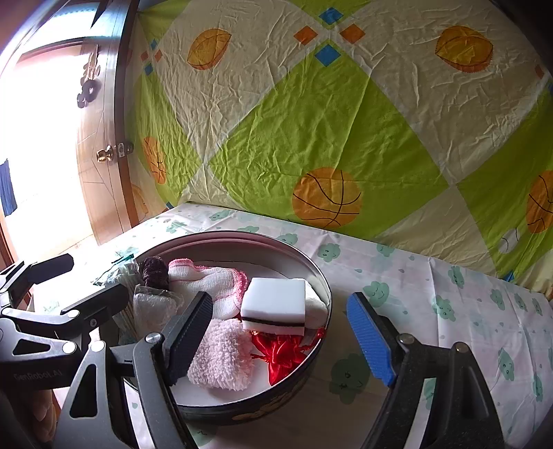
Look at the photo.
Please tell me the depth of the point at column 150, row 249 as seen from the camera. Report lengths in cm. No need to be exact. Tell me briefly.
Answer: The camera is 27 cm from the point at column 150, row 249.
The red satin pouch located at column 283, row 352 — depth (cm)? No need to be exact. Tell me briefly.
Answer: 16 cm from the camera.
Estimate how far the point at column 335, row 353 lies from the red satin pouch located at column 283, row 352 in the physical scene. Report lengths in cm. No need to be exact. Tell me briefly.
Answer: Just about 9 cm.
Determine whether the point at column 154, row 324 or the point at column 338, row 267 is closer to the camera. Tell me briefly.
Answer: The point at column 154, row 324, it seems.
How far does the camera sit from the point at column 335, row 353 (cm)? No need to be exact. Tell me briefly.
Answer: 21 cm or so.
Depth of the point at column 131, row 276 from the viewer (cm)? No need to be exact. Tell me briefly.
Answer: Around 19 cm.
